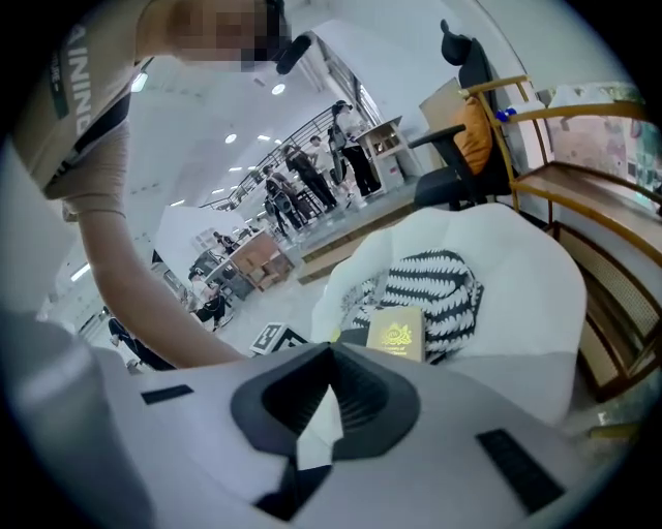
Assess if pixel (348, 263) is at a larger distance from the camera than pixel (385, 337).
Yes
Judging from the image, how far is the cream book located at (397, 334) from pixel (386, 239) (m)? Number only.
0.41
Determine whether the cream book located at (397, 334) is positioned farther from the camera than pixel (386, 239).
No
